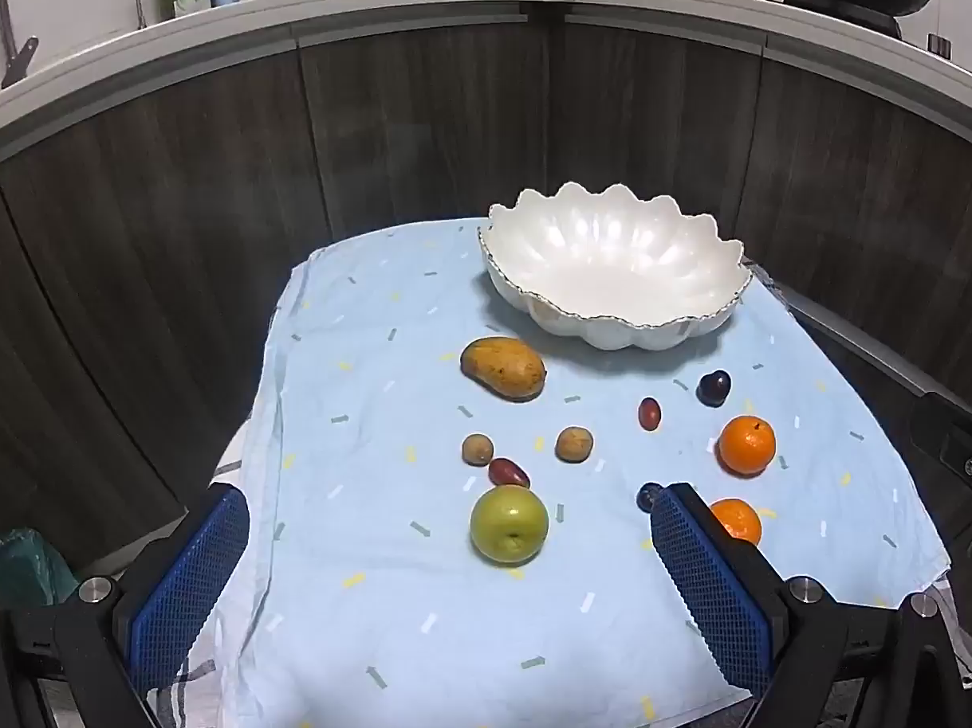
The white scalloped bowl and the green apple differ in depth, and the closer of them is the green apple.
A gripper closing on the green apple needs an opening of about 1.8 inches.
